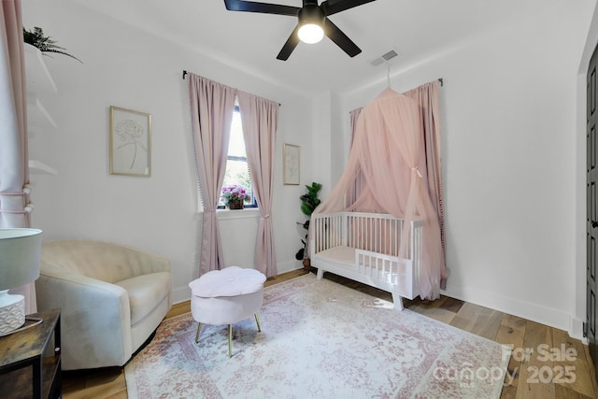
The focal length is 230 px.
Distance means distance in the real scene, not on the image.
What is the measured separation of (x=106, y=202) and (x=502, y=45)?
4.22 m

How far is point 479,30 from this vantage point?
7.82 feet

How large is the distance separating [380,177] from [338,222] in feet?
3.48

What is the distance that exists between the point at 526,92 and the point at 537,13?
2.32ft

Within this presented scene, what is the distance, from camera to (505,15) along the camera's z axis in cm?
219

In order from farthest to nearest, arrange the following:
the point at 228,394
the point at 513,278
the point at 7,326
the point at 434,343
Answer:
1. the point at 513,278
2. the point at 434,343
3. the point at 228,394
4. the point at 7,326

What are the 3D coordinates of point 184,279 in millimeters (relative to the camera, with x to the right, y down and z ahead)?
(-1324, 930, 2674)

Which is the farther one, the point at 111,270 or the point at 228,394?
the point at 111,270

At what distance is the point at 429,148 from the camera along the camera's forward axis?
2742 millimetres

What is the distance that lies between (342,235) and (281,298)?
4.68 feet

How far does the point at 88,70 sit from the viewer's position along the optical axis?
6.93 feet

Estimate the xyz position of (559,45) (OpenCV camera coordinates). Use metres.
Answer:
(2.33, -1.38, 2.07)

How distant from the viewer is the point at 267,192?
3266 mm

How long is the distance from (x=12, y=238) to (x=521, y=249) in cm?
361

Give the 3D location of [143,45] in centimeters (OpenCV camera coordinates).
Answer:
(-162, -160, 240)

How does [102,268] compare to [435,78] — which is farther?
[435,78]

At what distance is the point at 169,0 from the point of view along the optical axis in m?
2.02

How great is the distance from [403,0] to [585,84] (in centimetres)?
167

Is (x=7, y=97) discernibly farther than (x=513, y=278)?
No

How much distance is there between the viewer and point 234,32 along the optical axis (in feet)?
7.95

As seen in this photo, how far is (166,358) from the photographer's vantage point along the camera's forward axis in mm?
1705

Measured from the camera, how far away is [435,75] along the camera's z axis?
2811mm

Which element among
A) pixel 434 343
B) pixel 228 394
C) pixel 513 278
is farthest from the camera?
pixel 513 278
